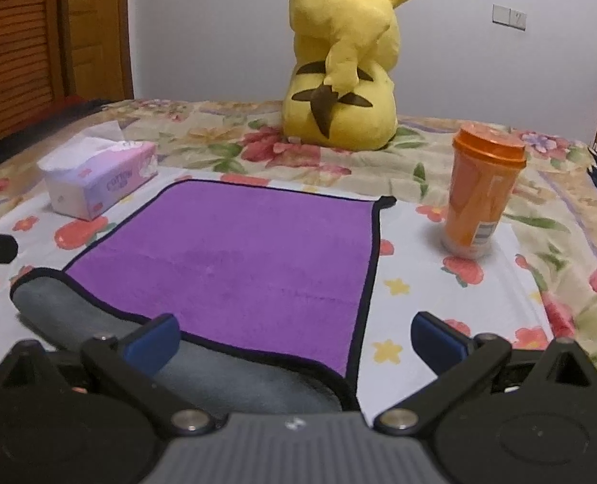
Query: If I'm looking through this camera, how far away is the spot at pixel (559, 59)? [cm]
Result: Roughly 117.6cm.
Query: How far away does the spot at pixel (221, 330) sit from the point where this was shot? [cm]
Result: Roughly 26.8cm.
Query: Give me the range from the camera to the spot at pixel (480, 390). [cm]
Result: Roughly 7.0cm.
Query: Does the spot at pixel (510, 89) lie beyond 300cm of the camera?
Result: No.
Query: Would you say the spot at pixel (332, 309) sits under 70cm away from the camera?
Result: Yes.
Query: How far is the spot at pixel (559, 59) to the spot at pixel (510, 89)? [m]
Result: Roughly 0.327m.
